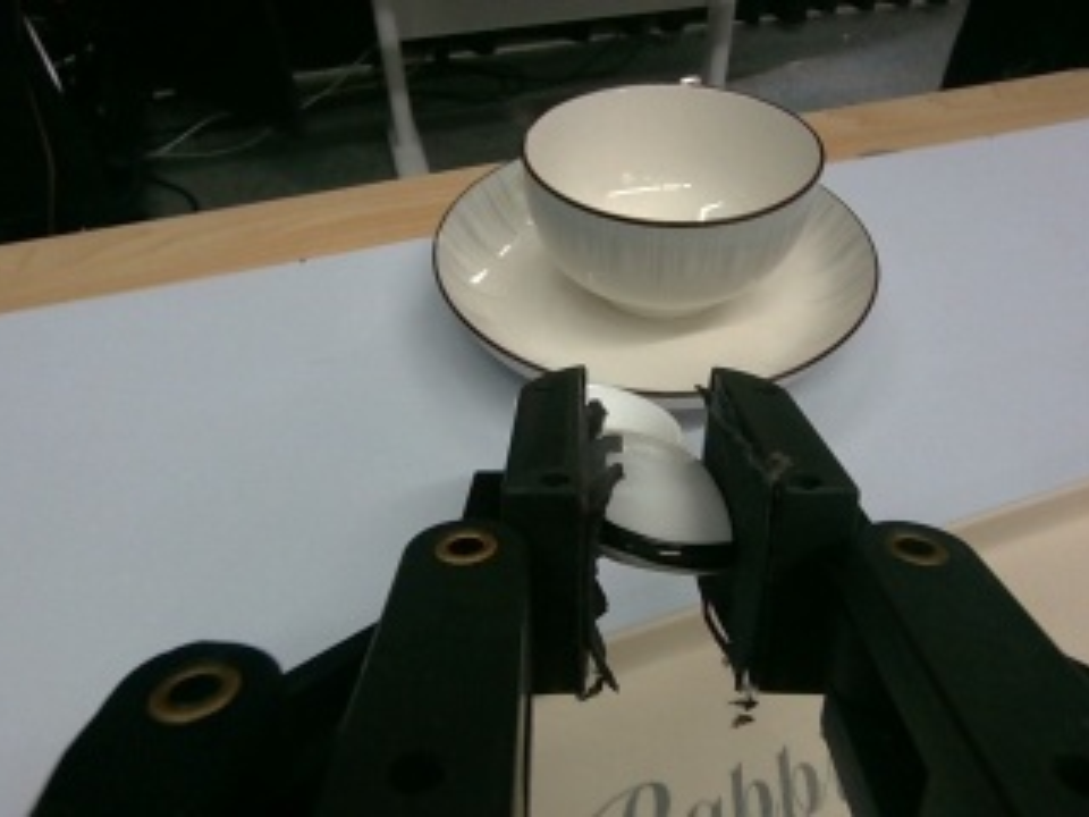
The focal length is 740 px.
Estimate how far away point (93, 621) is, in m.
0.224
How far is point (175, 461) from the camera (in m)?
0.267
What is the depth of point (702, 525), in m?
0.093
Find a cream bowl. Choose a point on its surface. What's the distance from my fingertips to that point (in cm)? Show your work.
Where the fingertips would meet: pixel (641, 458), depth: about 11.4 cm
Cream bowl: pixel (672, 168), depth: about 32.6 cm
Ahead = object depth - fingertip depth = 32.6 - 11.4 = 21.2 cm
Right of the fingertips: about 3.1 cm
Down from the fingertips: about -11.4 cm
Total distance = sqrt(ahead^2 + right^2 + down^2) = sqrt(21.2^2 + 3.1^2 + (-11.4)^2) = 24.3 cm
